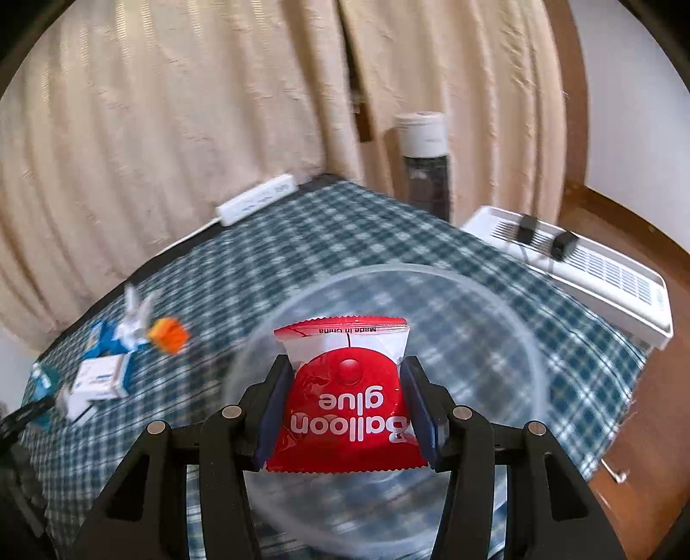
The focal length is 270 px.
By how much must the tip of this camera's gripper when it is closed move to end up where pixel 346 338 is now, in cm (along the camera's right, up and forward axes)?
(-0.1, 1.7, -1.7)

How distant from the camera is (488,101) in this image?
0.546 meters

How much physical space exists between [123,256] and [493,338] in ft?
2.383

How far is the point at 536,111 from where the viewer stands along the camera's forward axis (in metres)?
0.630

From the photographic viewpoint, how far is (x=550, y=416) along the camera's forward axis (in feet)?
0.416

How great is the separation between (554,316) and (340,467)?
8.59 inches

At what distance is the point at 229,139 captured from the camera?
46.1cm

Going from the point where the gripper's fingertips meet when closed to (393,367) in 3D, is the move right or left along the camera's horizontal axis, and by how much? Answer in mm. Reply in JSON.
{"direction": "right", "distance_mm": 18}

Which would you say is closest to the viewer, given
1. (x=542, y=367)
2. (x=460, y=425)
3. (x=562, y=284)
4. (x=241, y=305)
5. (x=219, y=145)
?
(x=460, y=425)

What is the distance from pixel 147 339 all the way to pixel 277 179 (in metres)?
0.434

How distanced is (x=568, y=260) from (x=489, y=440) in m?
0.524

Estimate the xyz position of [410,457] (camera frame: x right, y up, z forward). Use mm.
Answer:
(24, -62, 83)

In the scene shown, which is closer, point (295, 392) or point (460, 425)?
point (460, 425)

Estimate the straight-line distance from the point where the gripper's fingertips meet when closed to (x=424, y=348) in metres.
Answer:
0.100

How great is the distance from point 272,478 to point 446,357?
16.1cm

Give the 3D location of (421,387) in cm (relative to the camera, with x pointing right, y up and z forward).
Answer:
(2.7, -3.3, 8.6)

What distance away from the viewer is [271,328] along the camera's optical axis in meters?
0.225

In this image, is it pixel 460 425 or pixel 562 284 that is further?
pixel 562 284

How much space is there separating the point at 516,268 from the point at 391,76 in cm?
58.1

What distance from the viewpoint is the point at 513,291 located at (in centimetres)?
21.9

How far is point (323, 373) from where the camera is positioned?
104 millimetres

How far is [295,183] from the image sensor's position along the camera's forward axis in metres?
0.592

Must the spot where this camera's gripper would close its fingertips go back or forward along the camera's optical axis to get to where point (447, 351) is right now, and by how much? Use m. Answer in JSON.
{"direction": "forward", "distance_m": 0.069}

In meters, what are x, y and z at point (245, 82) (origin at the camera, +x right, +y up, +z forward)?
(-0.200, 0.418, 0.379)

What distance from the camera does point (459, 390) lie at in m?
0.171

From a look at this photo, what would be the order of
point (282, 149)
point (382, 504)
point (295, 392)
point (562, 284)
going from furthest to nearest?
point (282, 149) → point (562, 284) → point (382, 504) → point (295, 392)

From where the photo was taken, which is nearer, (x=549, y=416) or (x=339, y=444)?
(x=339, y=444)
